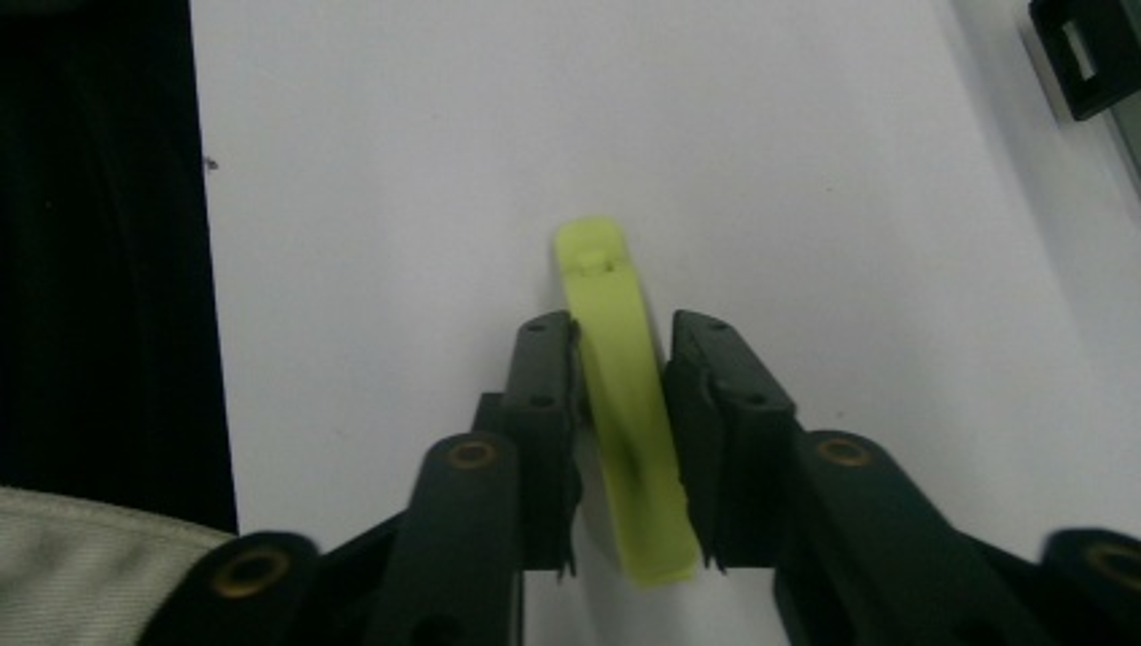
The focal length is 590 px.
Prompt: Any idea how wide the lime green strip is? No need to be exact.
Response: 1 cm

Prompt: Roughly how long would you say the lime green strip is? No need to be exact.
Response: 7 cm

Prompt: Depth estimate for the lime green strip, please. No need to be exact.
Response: 10 cm

